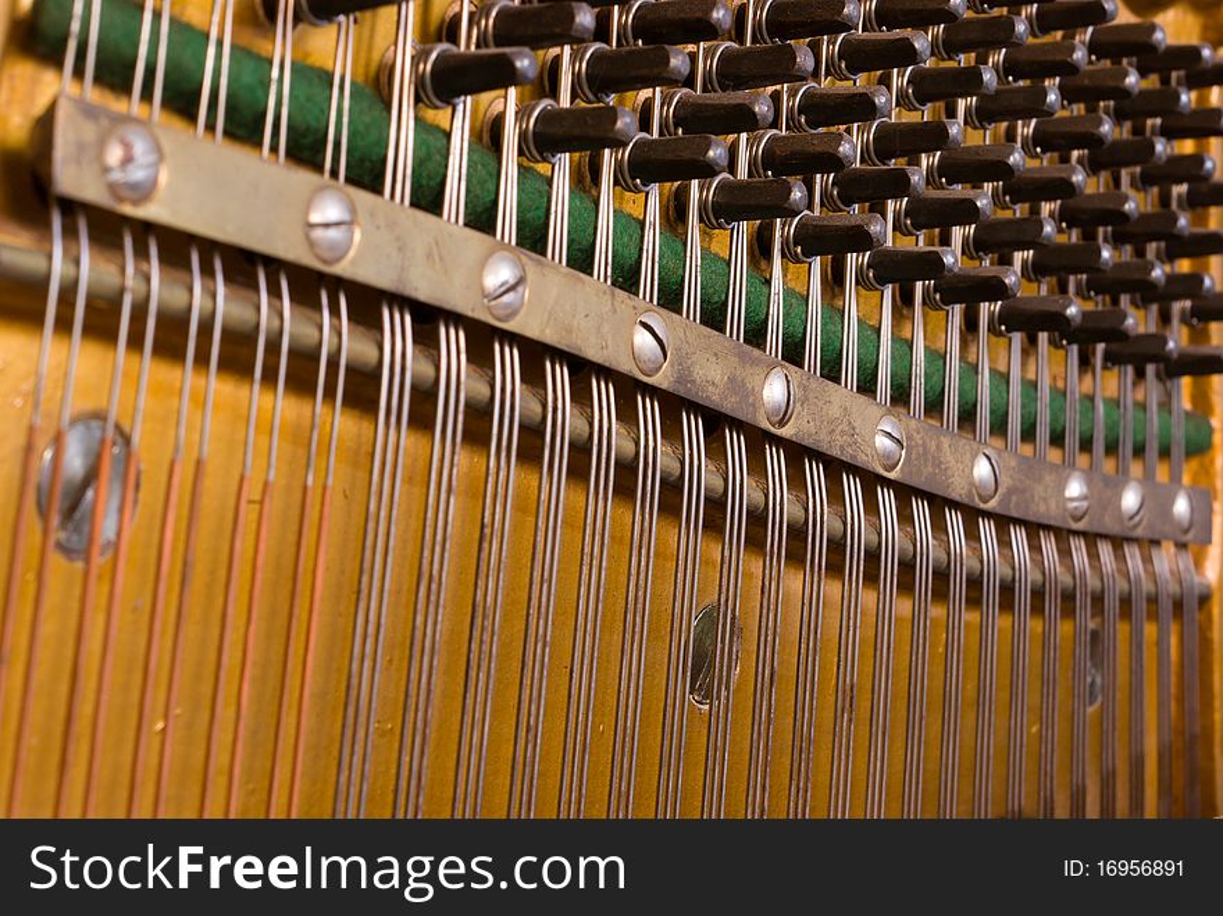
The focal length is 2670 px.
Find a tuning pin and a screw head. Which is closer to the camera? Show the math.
Tuning pin: pixel (569, 129), depth ≈ 55.4 cm
Screw head: pixel (85, 485), depth ≈ 48.3 cm
Depths: 48.3 < 55.4
Answer: screw head
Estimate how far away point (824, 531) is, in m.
0.624
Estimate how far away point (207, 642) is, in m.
0.500
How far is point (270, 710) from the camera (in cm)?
51.2
